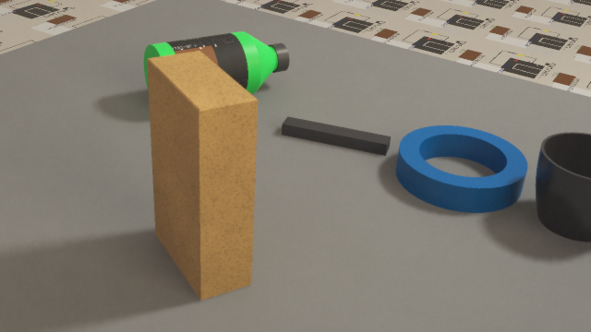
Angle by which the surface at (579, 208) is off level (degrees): 81°
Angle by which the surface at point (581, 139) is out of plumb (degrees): 2°
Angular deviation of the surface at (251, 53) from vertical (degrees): 39°
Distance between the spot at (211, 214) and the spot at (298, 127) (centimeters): 25 cm
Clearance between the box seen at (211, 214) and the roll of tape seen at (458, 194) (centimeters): 18 cm
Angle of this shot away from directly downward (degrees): 60°
